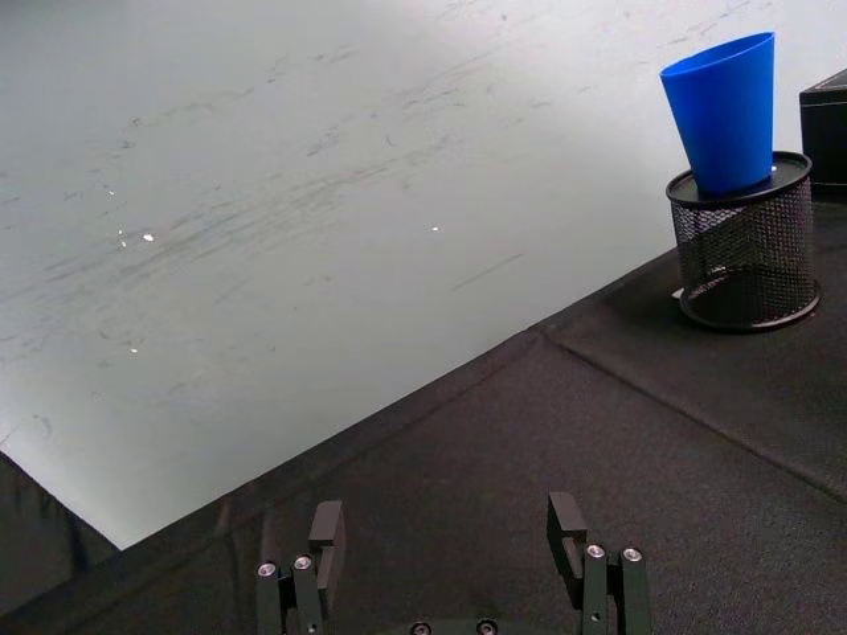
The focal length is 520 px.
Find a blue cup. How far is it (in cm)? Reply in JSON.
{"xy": [719, 89], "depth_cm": 30.3}
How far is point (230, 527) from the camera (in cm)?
38.3
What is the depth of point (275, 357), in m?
0.692
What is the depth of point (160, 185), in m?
0.589
